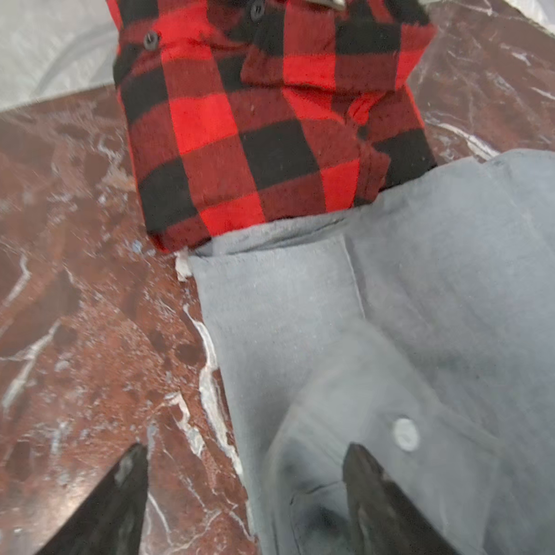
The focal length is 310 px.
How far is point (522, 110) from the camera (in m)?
0.295
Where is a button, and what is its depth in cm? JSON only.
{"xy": [150, 41], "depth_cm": 22.4}
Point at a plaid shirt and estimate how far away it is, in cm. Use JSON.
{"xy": [276, 124], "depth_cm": 19.0}
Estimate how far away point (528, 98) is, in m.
0.301
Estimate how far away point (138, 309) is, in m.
0.213
